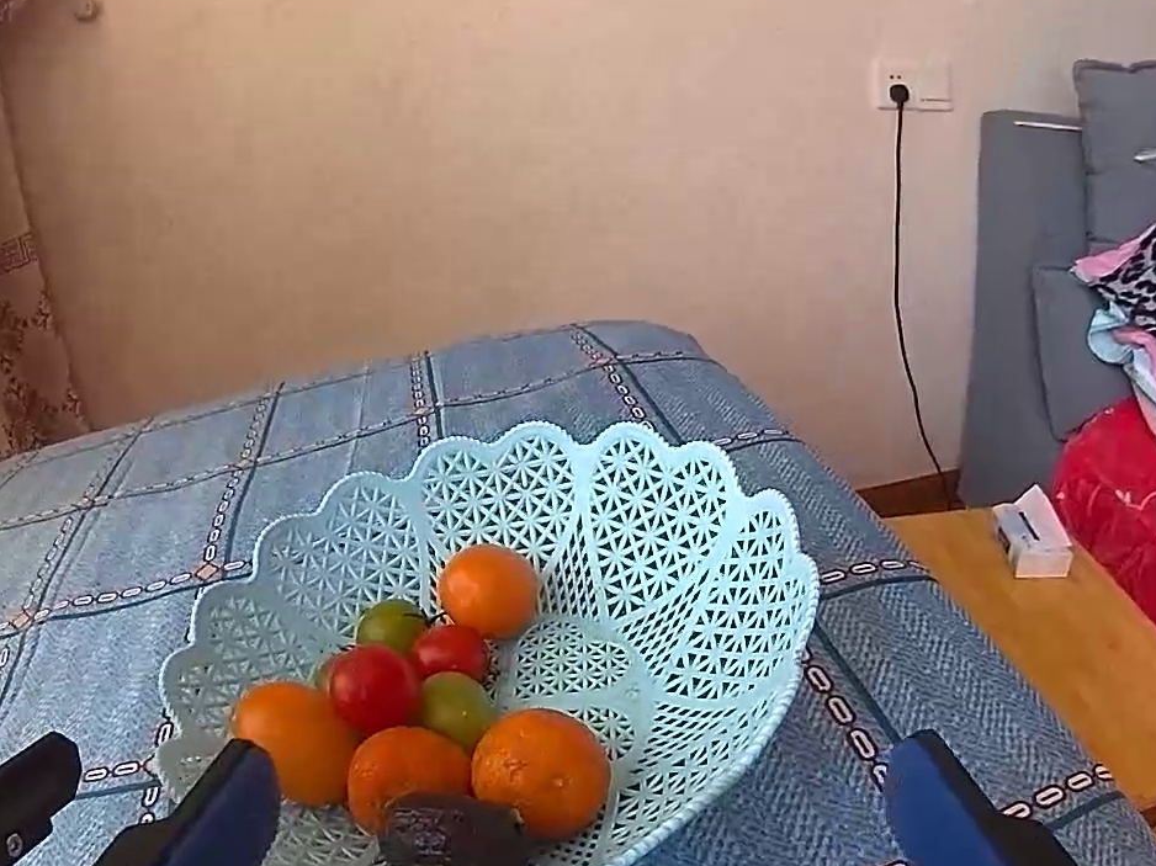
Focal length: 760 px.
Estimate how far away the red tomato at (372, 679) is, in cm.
23.9
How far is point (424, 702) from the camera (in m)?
0.23
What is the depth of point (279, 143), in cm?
101.2
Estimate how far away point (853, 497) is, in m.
0.36
